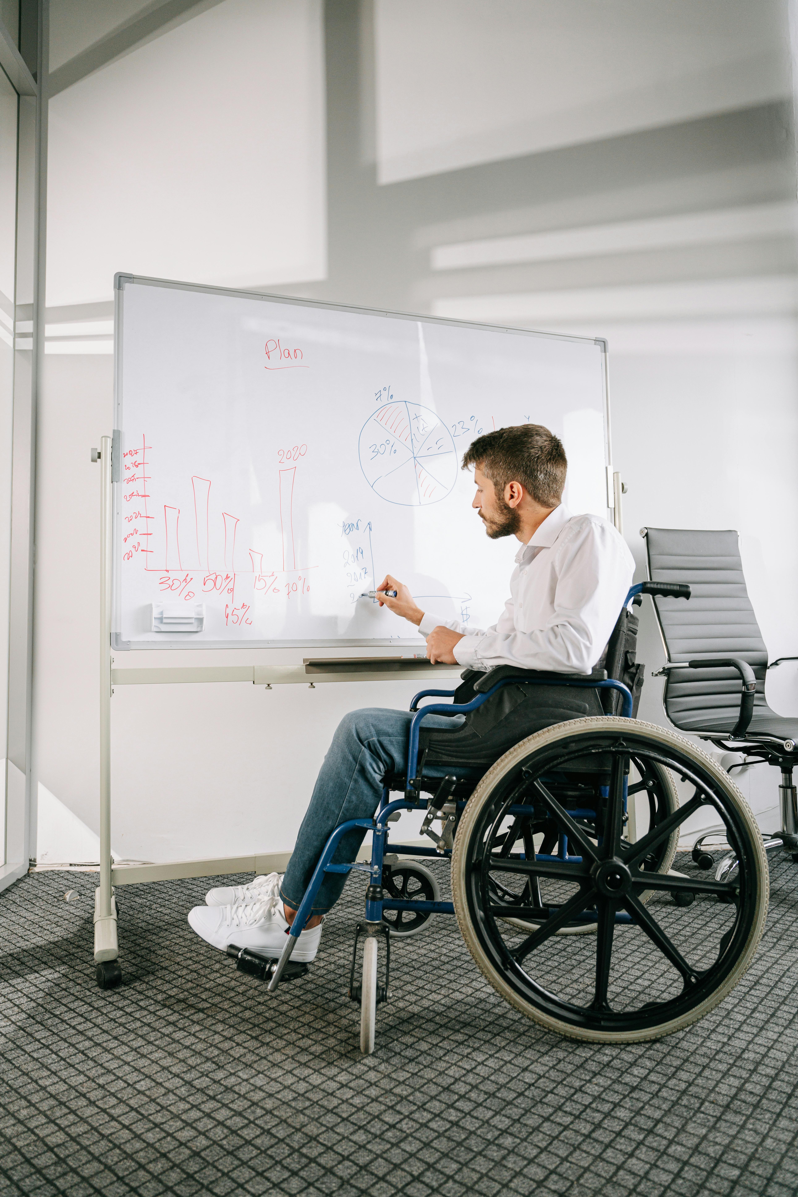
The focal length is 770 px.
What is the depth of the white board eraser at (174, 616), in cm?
183.6
